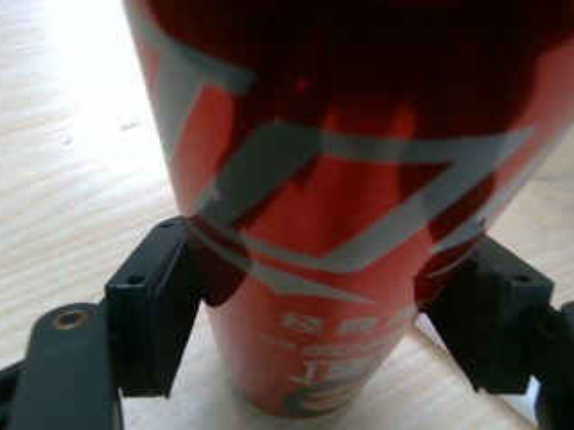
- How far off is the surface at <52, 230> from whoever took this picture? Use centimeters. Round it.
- About 17 centimeters.
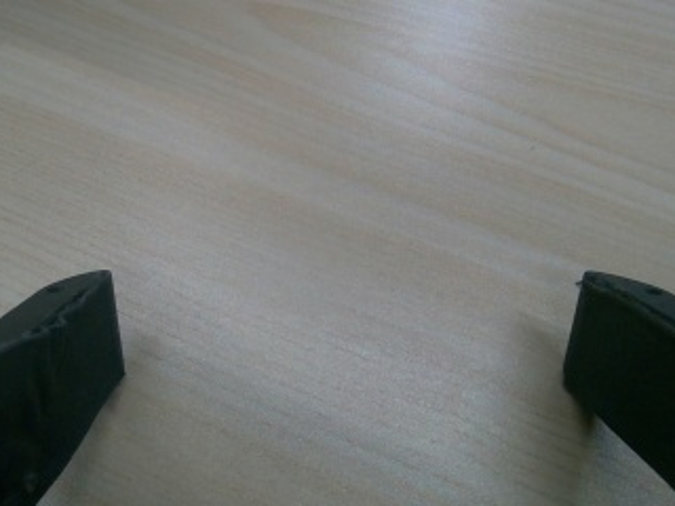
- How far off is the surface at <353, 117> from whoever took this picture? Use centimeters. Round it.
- About 13 centimeters.
